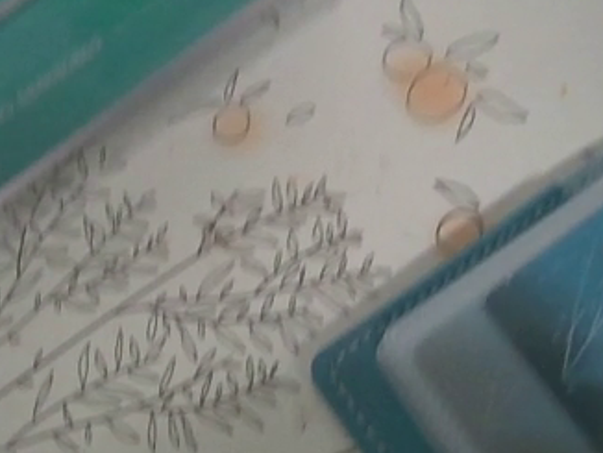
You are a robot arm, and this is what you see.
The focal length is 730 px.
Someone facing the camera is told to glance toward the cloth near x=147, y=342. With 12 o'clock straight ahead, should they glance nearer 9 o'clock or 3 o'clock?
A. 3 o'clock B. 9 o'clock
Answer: A. 3 o'clock
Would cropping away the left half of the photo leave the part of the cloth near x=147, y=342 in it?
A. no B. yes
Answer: A. no
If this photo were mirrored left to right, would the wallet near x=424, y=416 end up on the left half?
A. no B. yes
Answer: B. yes
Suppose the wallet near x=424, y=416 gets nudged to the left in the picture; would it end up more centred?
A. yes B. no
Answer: A. yes
